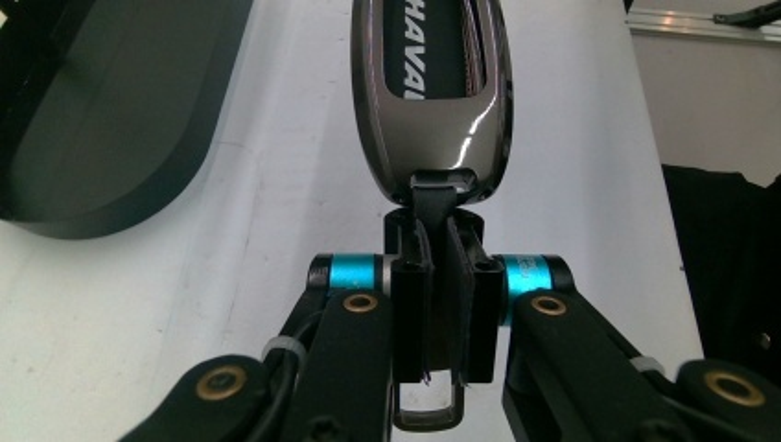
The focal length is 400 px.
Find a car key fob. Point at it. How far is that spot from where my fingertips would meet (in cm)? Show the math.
Where the fingertips would meet: pixel (424, 247), depth ≈ 11.4 cm
Car key fob: pixel (431, 78), depth ≈ 9.4 cm
Forward = object depth - fingertip depth = 9.4 - 11.4 = -2.0 cm
Right of the fingertips ≈ 0.0 cm
Down from the fingertips ≈ -4.1 cm
Straight-line distance = sqrt(forward^2 + right^2 + down^2) = sqrt((-2.0)^2 + 0.0^2 + (-4.1)^2) = 4.6 cm
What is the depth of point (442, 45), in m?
0.097
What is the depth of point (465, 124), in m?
0.091
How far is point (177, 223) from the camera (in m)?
0.252
